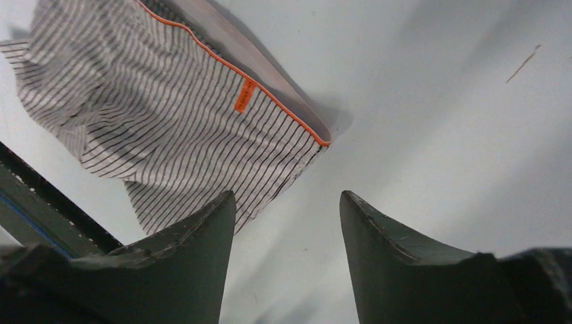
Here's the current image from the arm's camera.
> Say which is nearer to the lens: the spot at (208, 277) or the spot at (485, 141).
The spot at (208, 277).
> depth from camera for the spot at (306, 38)
No need to be exact.
9 inches.
> From where this photo was taken, how far away is the spot at (355, 47)? No need to be exact.
8 inches.
> The spot at (256, 55): more than 19 inches from the lens or not? (yes/no)
No.
